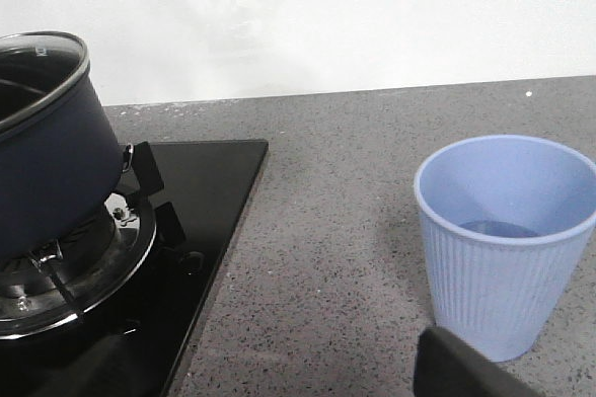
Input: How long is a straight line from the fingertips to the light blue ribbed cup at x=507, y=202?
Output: 212 millimetres.
